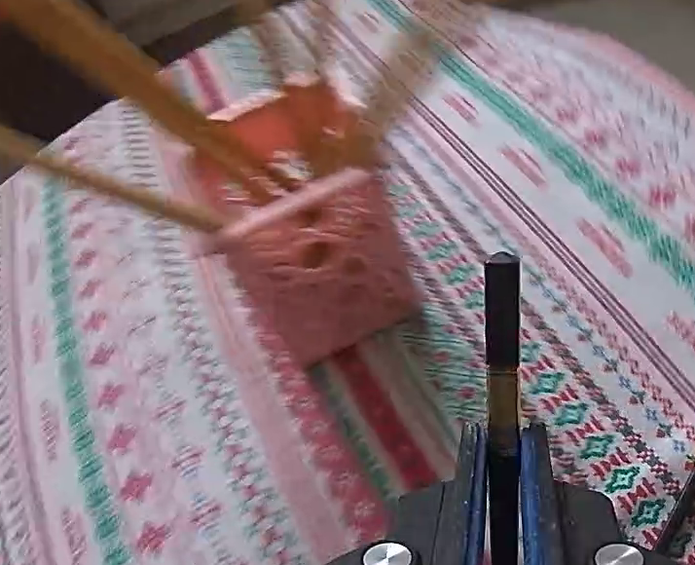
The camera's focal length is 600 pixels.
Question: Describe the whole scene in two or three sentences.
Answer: A gripper holds a thin, dark stick upright above a surface covered with a pink, green and white patterned cloth. Beyond it is a pink holder with several wooden sticks in it, blurred as if by motion.

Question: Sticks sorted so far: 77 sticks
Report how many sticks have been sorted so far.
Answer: 77 sticks

Question: Which is nearest the camera out of the patterned tablecloth @ [605, 205] and the pink perforated holder @ [322, 263]?
Answer: The pink perforated holder

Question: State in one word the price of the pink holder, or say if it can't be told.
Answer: Unknown

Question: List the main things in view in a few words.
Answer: Pink holder, wooden sticks, patterned cloth, black-tipped stick, gripper

Question: When you look at this picture and think about how far things are from the camera, which would you say is nearer, the surface at [280, 530] or the black chopstick @ [502, 342]?
Answer: The black chopstick @ [502, 342]

